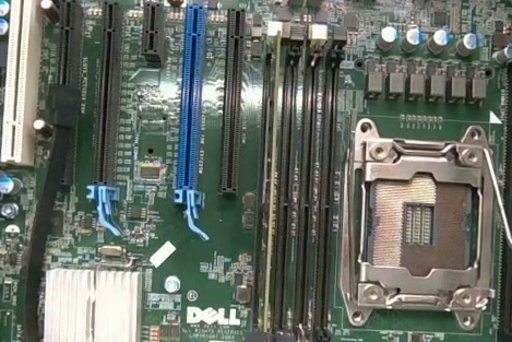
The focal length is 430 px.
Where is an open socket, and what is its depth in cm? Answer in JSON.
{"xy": [416, 215], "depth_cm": 21.4}
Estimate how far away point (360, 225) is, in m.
0.213
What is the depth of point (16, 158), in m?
0.199
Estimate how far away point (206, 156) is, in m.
0.214
